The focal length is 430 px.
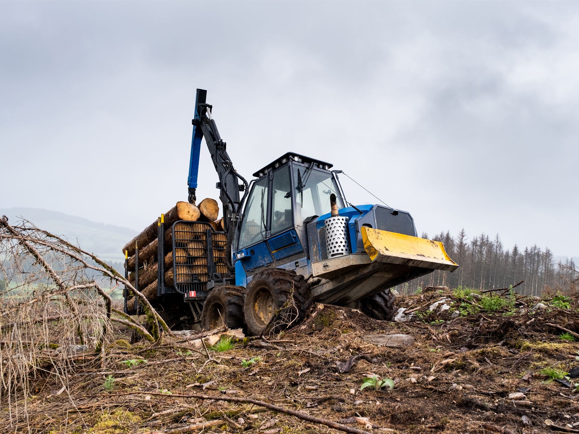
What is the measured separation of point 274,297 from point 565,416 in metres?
4.10

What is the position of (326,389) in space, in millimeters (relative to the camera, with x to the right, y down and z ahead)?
(327, 1507, 3782)

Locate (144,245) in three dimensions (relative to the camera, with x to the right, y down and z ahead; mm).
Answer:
(-3576, 711, 10781)

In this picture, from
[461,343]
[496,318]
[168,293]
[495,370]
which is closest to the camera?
[495,370]

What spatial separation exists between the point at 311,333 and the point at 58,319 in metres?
3.40

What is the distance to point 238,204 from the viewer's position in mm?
9090

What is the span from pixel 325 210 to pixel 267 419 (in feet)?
15.5

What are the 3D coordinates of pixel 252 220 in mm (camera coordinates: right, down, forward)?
(-677, 61, 7907)

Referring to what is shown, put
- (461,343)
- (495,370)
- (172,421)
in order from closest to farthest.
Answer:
1. (172,421)
2. (495,370)
3. (461,343)

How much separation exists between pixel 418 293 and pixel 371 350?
21.2ft

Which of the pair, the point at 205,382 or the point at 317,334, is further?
the point at 317,334

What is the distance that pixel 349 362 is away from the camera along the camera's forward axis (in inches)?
178

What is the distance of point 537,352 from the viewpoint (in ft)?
14.5

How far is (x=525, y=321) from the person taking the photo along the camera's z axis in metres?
5.68

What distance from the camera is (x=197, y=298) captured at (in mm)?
9080

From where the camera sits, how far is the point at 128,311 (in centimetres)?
1072

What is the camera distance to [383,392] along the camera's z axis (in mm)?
3614

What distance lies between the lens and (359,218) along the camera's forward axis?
6.19 m

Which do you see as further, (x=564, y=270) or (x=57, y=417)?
(x=564, y=270)

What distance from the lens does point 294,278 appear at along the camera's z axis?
6456 mm

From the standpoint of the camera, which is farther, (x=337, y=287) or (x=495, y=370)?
(x=337, y=287)

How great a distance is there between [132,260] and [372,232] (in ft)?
23.8

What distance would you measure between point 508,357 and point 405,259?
186 centimetres
